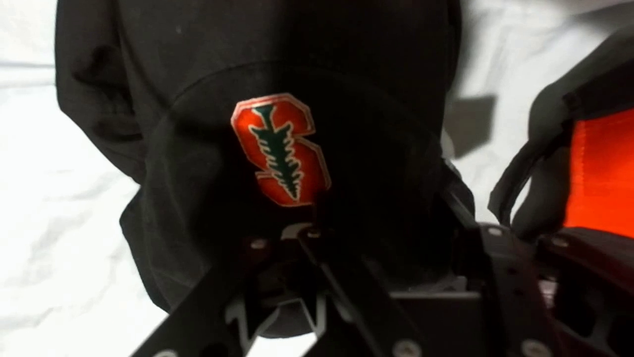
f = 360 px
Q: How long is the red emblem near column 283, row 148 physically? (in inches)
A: 1.8
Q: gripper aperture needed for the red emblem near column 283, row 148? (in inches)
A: 1.0
